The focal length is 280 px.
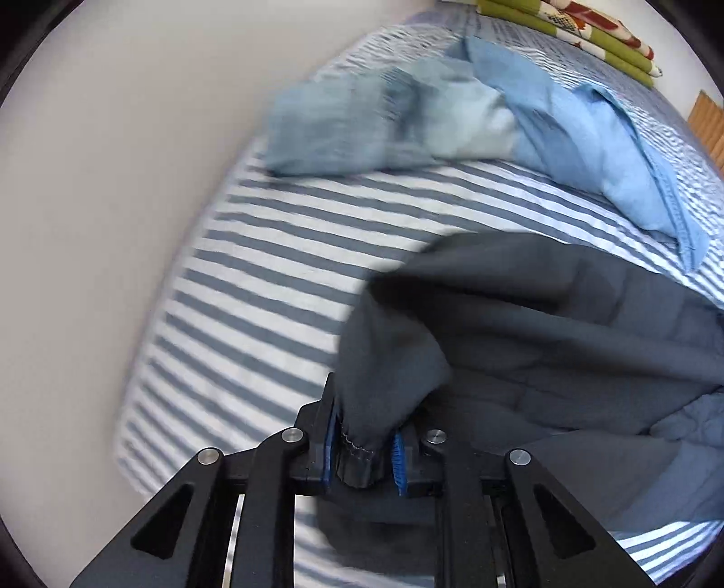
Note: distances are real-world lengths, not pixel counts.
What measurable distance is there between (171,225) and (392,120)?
25.9cm

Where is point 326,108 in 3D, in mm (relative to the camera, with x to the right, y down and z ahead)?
(-36, -194, 225)

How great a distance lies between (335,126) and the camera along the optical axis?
22.8cm

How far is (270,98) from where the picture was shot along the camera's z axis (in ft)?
1.025

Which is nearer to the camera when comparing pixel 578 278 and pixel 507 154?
pixel 578 278

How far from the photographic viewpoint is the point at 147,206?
0.218m

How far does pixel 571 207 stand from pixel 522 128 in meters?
0.099

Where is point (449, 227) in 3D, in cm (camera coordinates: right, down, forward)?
(7.4, -6.7, 22.8)

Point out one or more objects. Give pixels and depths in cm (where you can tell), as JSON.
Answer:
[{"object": "pale wall", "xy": [136, 113]}, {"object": "dark grey pants", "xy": [520, 325], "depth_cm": 15.0}, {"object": "striped bedspread", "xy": [253, 281], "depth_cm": 23.2}]

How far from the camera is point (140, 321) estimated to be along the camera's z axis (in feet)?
0.771

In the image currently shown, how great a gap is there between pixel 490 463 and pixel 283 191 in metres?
0.287

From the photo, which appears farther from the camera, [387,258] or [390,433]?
[387,258]

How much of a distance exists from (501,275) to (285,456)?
0.144 m

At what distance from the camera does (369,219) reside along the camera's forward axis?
0.240 m

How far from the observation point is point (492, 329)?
0.156 m

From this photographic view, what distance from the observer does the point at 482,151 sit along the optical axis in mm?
245

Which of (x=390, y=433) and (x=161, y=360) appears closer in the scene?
(x=390, y=433)

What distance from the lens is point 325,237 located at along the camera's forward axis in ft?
0.781
